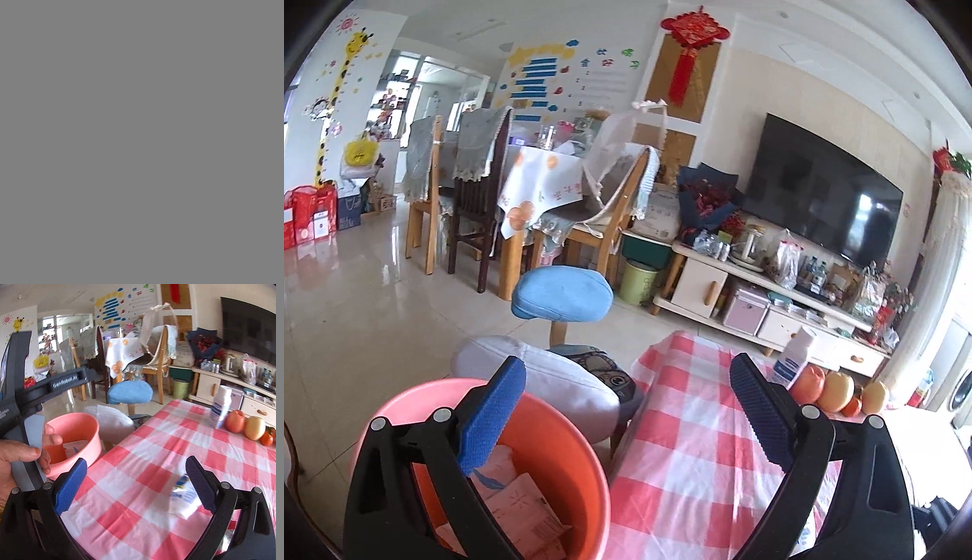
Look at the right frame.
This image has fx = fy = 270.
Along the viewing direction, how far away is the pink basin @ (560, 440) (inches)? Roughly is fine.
8 in
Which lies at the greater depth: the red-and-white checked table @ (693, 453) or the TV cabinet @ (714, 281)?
the TV cabinet
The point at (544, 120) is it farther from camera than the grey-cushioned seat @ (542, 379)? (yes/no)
yes
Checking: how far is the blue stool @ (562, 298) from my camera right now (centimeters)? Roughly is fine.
60 cm
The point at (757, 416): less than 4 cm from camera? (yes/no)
no
